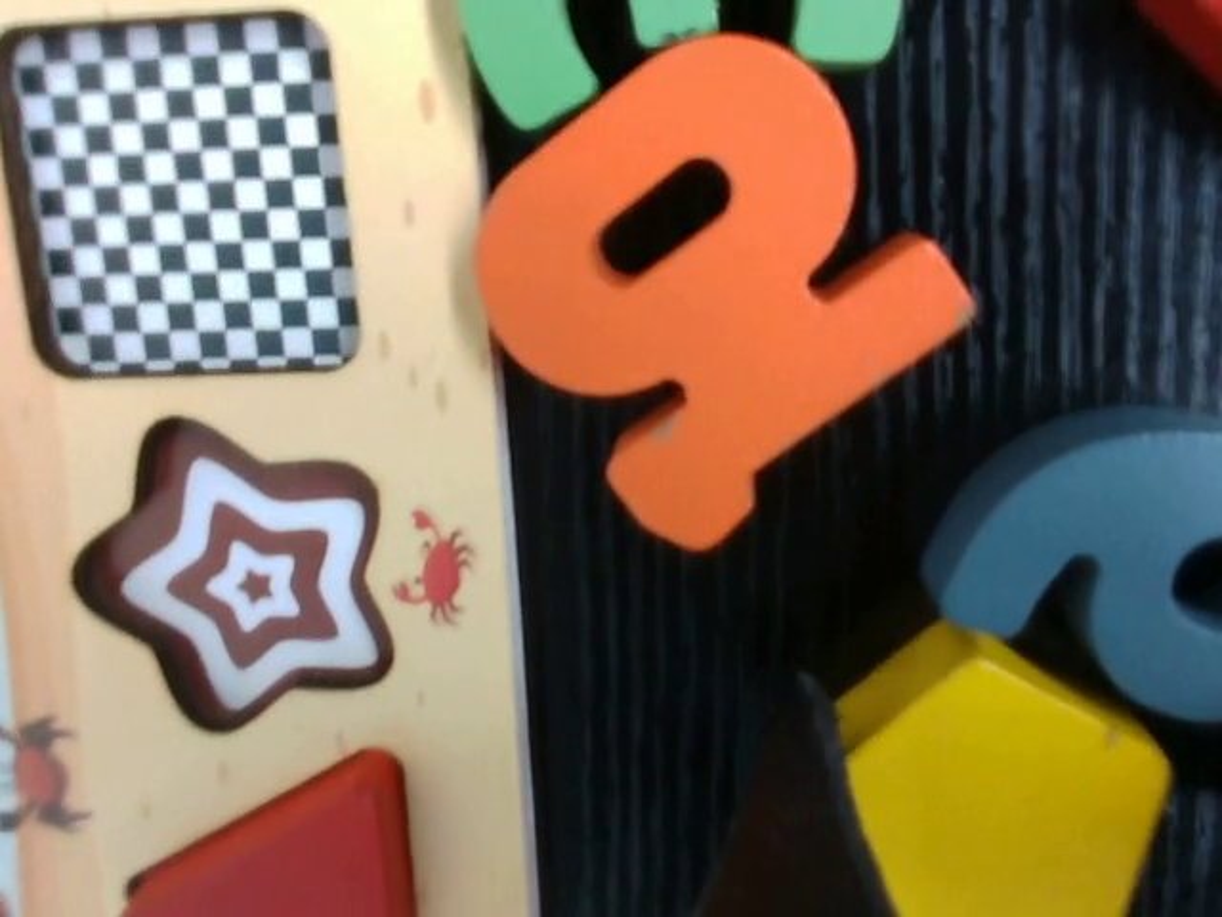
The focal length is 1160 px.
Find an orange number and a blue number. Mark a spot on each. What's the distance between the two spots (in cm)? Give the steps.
Orange number: at (716, 285), depth ≈ 10.8 cm
Blue number: at (1089, 553), depth ≈ 10.9 cm
Gap across the image ≈ 4.3 cm
Depth gap = 10.9 - 10.8 = 0.1 cm
Straight-line distance = √(gap across the image² + depth gap²) = √(4.3² + 0.1²) = 4.3 cm
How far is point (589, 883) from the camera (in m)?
0.131
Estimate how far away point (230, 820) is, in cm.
13.1
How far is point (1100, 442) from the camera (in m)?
0.107
